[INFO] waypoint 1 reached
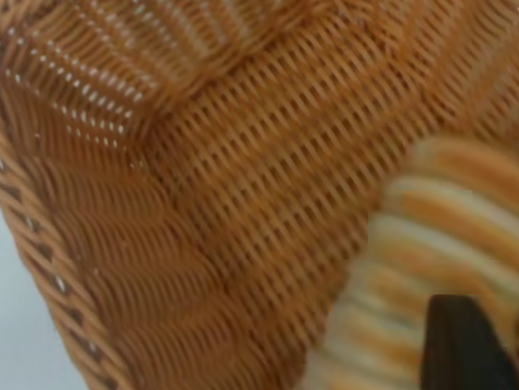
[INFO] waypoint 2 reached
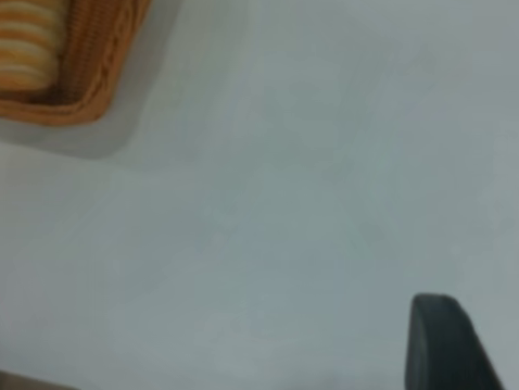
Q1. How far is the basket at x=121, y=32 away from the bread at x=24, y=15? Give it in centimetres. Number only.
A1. 10.0

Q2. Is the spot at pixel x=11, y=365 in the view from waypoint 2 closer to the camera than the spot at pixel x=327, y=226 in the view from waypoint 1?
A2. Nope.

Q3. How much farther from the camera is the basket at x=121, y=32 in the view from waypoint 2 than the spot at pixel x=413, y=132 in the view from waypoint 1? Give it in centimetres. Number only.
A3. 22.0

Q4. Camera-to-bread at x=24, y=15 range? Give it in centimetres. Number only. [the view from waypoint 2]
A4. 54.5

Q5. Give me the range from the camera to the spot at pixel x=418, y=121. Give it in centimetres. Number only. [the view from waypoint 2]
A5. 58.8

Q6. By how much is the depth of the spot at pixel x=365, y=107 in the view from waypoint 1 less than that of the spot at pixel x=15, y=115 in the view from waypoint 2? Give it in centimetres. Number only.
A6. 20.0

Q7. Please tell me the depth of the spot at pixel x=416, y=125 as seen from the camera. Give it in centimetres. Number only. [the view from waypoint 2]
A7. 58.7

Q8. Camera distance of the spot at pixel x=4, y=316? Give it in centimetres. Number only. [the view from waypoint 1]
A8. 31.8

